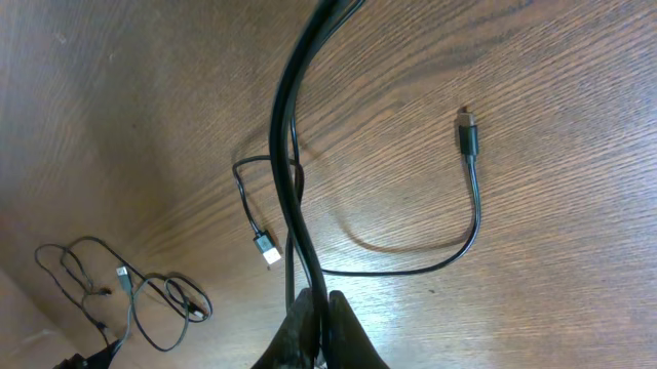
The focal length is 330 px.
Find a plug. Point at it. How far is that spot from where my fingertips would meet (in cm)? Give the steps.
Where the fingertips would meet: pixel (325, 305), depth ≈ 9.5 cm
Plug: pixel (263, 240), depth ≈ 30.5 cm
Ahead = object depth - fingertip depth = 30.5 - 9.5 = 21.0 cm
Right of the fingertips ≈ -5.7 cm
Down from the fingertips ≈ 1.7 cm
Total distance = √(ahead² + right² + down²) = √(21.0² + (-5.7)² + 1.7²) = 21.8 cm
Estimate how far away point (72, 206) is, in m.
0.479
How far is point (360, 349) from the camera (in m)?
0.061
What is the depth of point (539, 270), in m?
0.202
